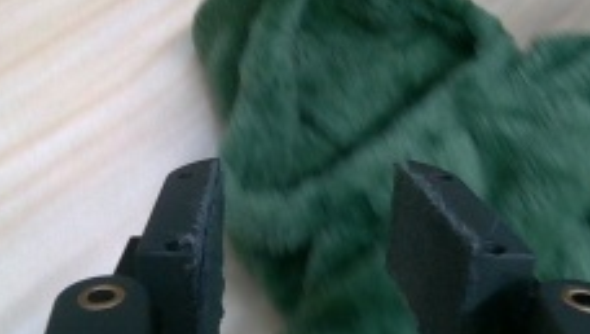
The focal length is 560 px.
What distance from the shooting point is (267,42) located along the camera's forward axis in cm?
17.7

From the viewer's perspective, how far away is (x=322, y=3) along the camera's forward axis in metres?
0.20

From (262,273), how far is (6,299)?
0.08 meters

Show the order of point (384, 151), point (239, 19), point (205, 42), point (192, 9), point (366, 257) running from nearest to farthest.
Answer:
1. point (366, 257)
2. point (384, 151)
3. point (239, 19)
4. point (205, 42)
5. point (192, 9)

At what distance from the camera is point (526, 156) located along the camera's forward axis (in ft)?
0.56

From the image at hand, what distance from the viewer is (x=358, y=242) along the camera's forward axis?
14.8 centimetres

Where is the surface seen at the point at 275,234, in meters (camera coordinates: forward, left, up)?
(0.157, 0.006, -0.019)

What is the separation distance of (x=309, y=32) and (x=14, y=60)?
0.383 ft

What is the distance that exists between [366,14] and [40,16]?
13.5 cm

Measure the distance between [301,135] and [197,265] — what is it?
106 millimetres

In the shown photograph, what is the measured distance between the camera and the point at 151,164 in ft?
0.65

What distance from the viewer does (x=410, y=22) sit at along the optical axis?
7.90 inches

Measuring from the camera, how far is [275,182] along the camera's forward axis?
0.554 ft

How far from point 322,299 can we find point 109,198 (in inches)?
3.58

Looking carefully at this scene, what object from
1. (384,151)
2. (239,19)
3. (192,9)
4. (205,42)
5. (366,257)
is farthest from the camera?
(192,9)

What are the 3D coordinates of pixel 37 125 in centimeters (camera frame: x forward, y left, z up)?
(20.0, 9.5, 1.5)

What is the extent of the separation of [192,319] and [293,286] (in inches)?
3.57

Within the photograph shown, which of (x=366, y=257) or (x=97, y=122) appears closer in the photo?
(x=366, y=257)

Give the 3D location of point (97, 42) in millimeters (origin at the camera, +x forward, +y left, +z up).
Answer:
(225, 81, 51)

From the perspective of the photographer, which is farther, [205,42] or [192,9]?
[192,9]

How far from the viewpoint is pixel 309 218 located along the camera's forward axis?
0.508 ft

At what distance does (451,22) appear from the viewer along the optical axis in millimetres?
199

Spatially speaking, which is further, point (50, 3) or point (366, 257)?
point (50, 3)
